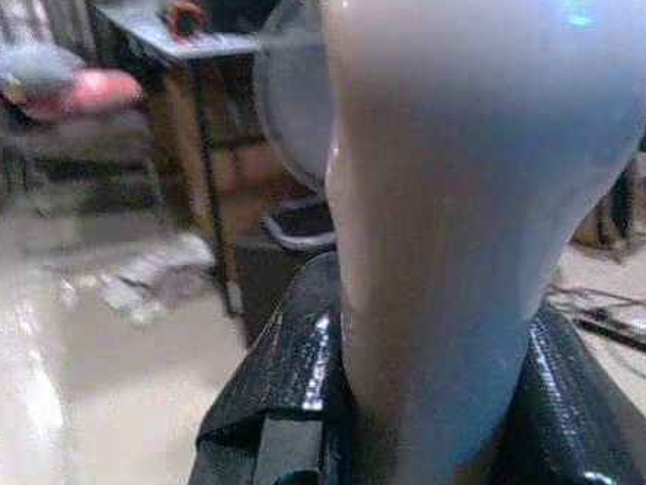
Prompt: Of pixel <73, 460> and pixel <499, 436>, which sits deeper in the scene?
Response: pixel <73, 460>

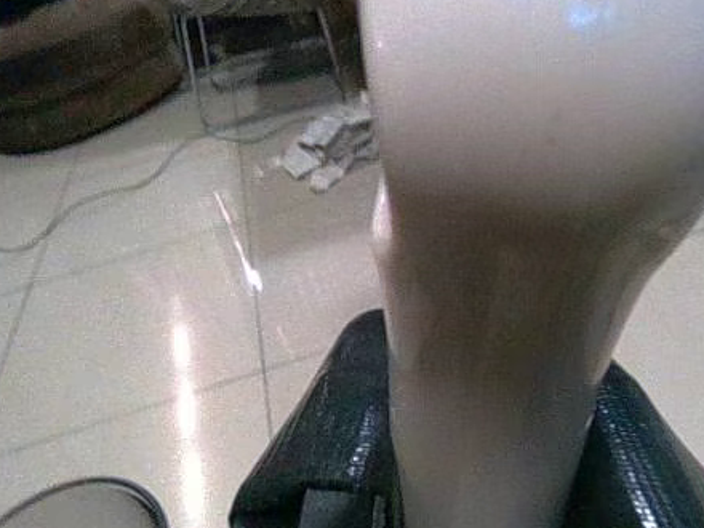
Prompt: Of pixel <333, 370> and pixel <311, 183>, which sits deeper in the scene?
Response: pixel <311, 183>

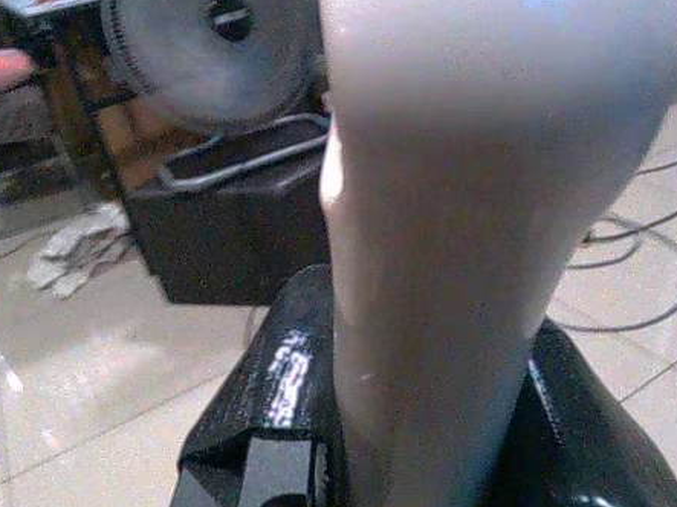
Prompt: Of pixel <379, 471> and pixel <141, 72>, which sits deeper in the scene?
Response: pixel <141, 72>

